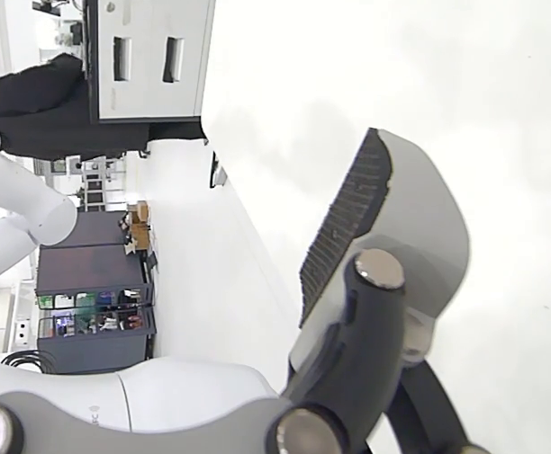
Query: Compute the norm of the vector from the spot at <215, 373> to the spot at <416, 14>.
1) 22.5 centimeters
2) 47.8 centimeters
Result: 2
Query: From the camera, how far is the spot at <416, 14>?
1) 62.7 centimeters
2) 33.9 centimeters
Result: 2
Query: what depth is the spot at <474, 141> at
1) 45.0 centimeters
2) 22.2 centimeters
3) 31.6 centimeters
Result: 3
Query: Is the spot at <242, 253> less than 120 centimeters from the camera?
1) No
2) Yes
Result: 1
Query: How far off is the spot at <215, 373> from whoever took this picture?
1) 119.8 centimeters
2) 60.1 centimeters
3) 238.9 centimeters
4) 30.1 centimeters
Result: 2
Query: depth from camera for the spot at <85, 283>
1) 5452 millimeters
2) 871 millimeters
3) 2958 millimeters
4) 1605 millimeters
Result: 1
